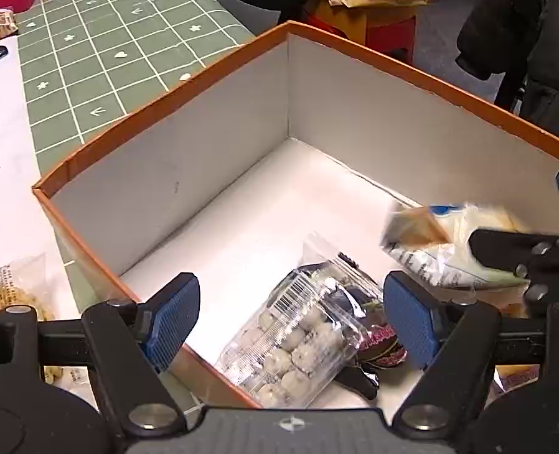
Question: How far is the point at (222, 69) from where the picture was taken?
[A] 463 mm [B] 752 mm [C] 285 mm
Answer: C

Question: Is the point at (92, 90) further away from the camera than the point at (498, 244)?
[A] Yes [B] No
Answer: A

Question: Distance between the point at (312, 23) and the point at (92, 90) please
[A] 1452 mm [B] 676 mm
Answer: B

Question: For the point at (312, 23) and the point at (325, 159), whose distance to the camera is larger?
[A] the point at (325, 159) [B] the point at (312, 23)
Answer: B

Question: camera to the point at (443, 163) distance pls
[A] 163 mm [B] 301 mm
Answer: B

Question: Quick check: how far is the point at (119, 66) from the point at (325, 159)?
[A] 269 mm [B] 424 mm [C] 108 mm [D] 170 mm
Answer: A

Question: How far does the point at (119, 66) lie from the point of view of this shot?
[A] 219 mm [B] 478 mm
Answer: B

